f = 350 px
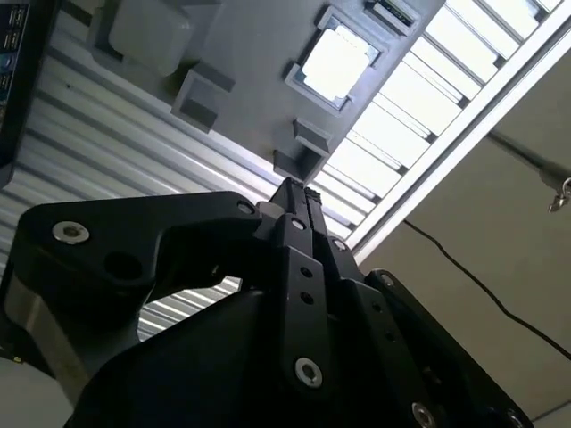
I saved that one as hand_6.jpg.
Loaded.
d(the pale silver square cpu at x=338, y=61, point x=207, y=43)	0.105 m
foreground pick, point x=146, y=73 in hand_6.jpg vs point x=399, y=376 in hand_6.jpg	point x=399, y=376 in hand_6.jpg
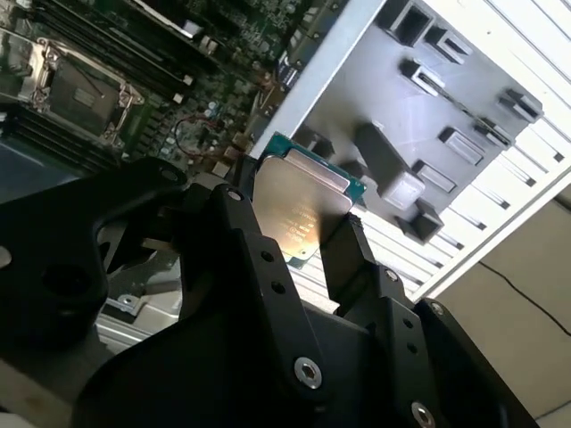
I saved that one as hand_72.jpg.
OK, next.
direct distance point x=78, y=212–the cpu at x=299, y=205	0.086 m
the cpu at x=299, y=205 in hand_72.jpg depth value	0.145 m
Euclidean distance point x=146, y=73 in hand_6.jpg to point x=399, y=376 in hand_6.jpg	0.300 m
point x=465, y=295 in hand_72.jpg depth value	1.645 m
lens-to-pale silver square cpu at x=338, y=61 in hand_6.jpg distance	0.274 m
